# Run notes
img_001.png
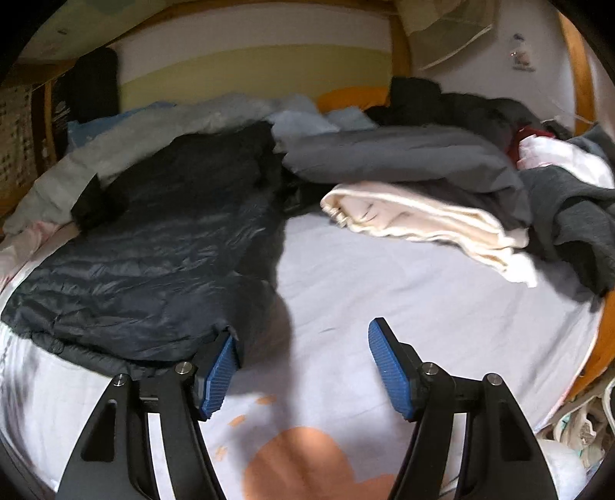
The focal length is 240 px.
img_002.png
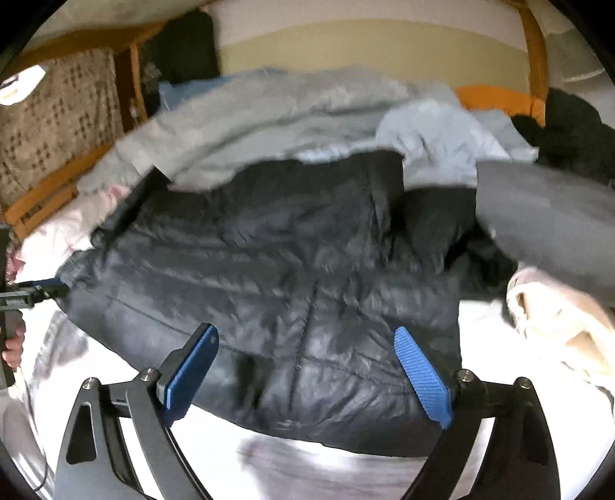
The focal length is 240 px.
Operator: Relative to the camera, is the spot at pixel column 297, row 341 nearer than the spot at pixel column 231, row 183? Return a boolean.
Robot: True
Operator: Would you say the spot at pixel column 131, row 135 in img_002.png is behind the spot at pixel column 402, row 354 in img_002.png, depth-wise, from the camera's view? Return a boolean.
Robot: True
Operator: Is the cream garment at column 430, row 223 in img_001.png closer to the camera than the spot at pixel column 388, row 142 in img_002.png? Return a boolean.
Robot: True
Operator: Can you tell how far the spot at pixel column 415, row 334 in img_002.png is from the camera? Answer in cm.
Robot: 9.7 cm
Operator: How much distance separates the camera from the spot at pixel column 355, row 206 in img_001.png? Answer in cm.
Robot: 31.9 cm
